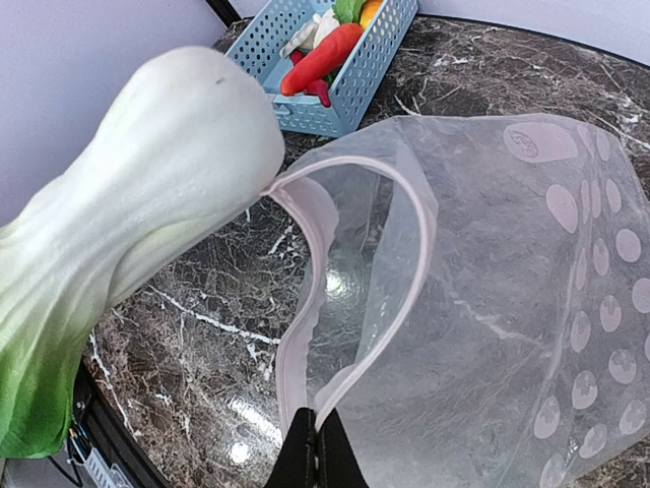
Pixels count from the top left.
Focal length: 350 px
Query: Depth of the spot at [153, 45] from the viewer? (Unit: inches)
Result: roughly 22.7 in
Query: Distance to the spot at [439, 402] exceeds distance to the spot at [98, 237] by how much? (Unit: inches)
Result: roughly 6.7 in
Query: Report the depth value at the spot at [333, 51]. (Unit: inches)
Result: roughly 13.5 in
